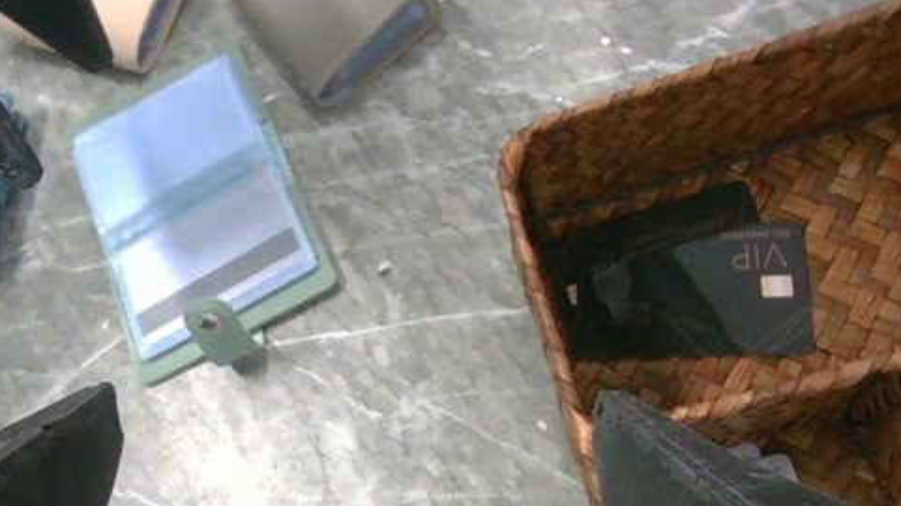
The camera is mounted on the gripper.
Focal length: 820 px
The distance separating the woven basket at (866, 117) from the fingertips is 27.9 centimetres.
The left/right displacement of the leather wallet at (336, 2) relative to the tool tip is 1.7 centimetres left.
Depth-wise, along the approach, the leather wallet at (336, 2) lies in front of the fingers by 28.5 centimetres.
